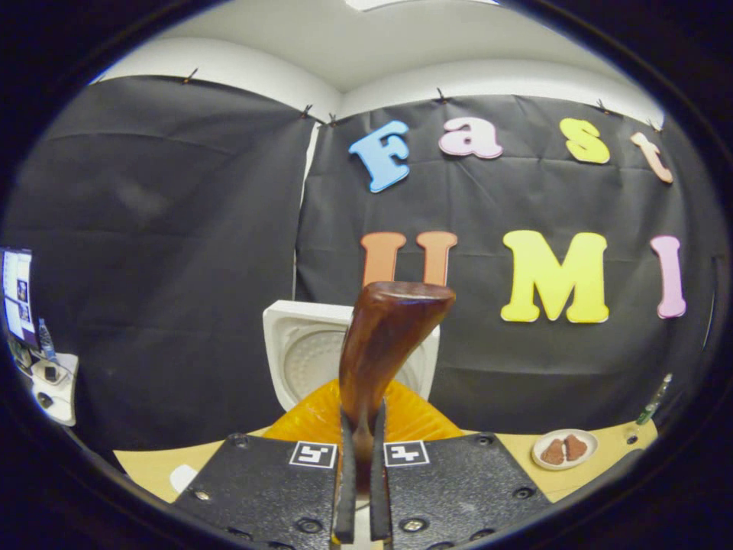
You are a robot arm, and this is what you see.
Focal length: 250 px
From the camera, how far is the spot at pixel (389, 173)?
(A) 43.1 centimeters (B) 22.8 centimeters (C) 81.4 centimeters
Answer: C
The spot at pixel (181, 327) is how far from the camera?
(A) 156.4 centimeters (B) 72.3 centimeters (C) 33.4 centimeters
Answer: B
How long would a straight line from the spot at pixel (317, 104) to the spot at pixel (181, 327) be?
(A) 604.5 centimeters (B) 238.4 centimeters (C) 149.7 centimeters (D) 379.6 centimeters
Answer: C
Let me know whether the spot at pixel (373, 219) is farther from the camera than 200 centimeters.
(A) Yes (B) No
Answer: B
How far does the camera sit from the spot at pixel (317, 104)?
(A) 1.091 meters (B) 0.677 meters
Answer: A
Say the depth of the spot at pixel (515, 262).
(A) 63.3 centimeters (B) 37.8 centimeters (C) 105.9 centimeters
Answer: A
